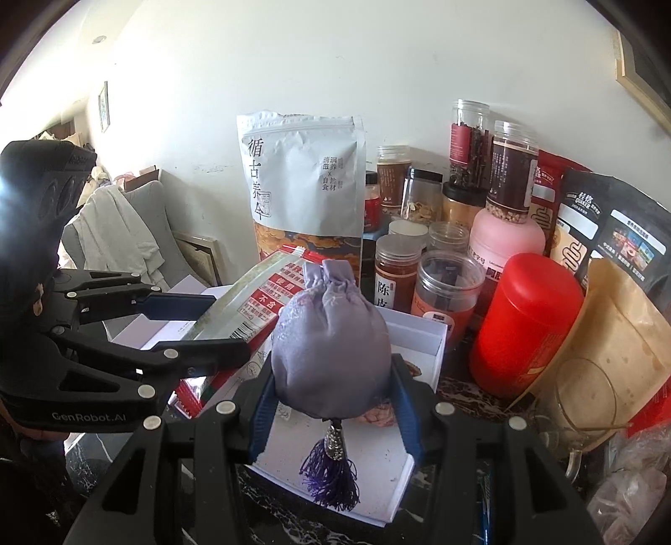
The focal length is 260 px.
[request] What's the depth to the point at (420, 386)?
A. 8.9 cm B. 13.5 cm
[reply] A. 8.9 cm
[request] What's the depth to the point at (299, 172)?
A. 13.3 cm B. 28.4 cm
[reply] B. 28.4 cm
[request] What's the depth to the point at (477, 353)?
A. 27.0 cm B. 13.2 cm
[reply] A. 27.0 cm
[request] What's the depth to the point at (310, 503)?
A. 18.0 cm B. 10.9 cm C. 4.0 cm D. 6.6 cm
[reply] A. 18.0 cm
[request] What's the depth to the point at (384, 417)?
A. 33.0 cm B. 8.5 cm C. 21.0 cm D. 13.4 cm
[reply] C. 21.0 cm
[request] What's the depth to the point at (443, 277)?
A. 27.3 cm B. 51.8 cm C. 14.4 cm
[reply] A. 27.3 cm
